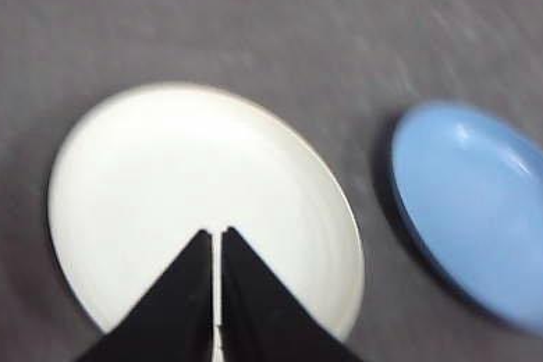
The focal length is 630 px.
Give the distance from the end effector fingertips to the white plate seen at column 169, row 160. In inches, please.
12.1
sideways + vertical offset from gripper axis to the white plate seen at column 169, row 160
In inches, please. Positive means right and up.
(-1.3, -4.7)
